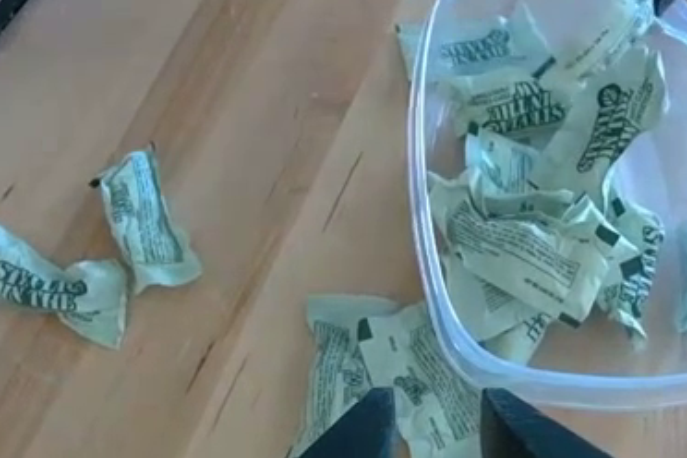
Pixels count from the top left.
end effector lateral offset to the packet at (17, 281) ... 13 cm left
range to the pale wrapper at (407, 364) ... 19 cm
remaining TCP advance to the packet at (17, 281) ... 8 cm
